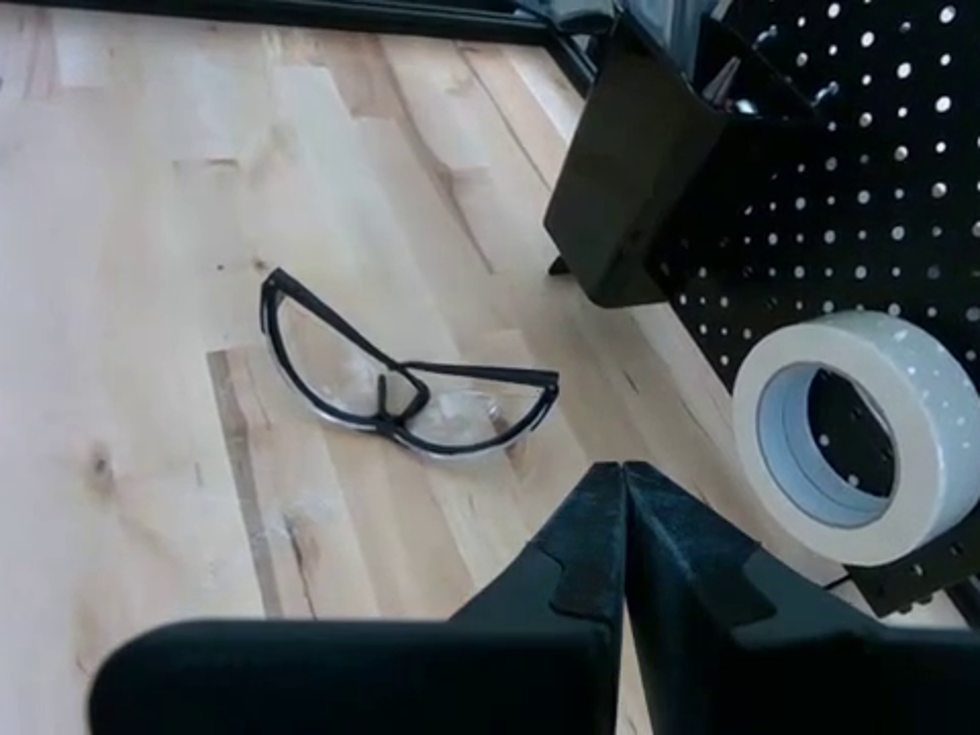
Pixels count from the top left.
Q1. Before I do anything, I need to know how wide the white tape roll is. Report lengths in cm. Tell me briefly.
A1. About 11.3 centimeters across.

